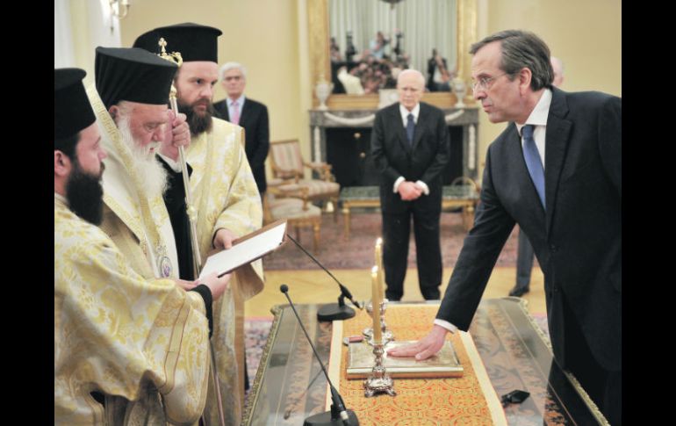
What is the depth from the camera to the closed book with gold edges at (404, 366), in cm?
219.7
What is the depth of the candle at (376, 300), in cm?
186.5
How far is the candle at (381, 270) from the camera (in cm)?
208.1
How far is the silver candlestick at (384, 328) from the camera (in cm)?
249.1
